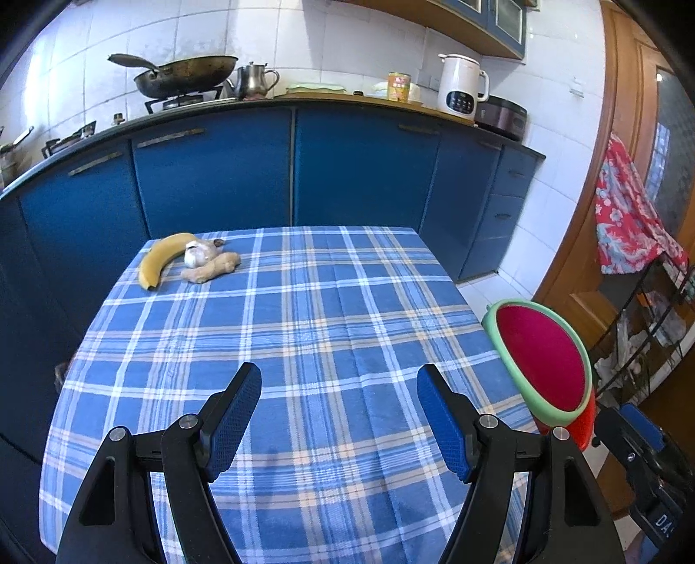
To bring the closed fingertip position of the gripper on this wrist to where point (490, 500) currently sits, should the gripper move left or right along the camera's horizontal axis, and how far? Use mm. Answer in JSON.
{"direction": "right", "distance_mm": 36}

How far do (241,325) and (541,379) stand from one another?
0.557 meters

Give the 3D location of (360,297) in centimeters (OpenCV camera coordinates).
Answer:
(2.4, 0.1, 35.0)

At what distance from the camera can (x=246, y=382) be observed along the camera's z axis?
9.9cm

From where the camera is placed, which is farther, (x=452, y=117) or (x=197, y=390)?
(x=452, y=117)

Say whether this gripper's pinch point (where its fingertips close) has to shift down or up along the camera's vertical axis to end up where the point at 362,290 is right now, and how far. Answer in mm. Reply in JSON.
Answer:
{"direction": "up", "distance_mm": 43}

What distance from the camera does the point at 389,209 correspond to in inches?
31.45

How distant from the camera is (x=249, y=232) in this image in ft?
1.495

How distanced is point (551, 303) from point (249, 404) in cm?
156.2

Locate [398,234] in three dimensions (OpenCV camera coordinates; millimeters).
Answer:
(111, -121, 500)

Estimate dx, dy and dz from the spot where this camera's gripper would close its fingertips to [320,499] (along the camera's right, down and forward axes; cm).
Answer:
(-1.6, 12.3, 3.4)

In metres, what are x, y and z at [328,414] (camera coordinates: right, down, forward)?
(-0.012, 0.106, 0.224)

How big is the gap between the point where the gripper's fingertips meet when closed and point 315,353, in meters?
0.150

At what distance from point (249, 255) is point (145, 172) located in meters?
0.354

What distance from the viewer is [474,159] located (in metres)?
0.802

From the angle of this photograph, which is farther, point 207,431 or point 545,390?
point 545,390

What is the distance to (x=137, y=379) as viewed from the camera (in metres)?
0.218

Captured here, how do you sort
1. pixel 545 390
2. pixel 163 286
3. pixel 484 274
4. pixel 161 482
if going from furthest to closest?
pixel 484 274, pixel 545 390, pixel 163 286, pixel 161 482

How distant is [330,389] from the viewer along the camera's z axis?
24.5cm

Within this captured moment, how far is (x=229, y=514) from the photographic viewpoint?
0.466 ft

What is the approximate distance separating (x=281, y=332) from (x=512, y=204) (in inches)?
51.79

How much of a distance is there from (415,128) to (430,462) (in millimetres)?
782

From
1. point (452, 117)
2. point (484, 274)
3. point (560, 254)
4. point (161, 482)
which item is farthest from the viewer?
point (484, 274)

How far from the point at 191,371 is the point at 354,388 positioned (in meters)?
0.169

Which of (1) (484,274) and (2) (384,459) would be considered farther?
(1) (484,274)

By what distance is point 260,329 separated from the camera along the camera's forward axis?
295 mm

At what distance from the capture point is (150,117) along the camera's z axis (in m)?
0.355
